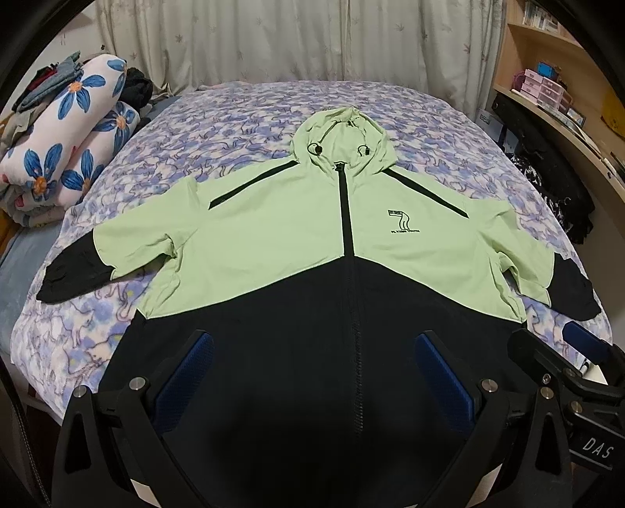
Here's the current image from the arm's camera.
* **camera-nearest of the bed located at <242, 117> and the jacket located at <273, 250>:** the jacket
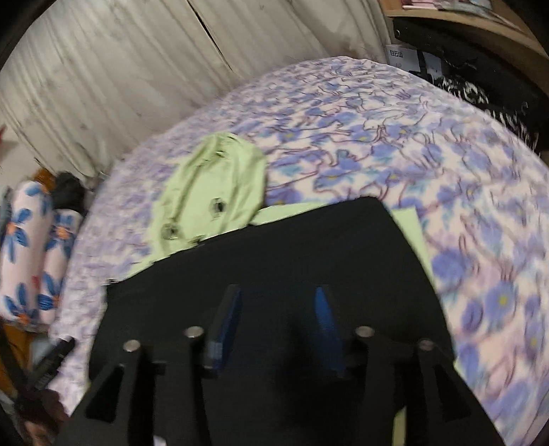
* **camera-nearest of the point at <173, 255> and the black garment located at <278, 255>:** the black garment located at <278, 255>
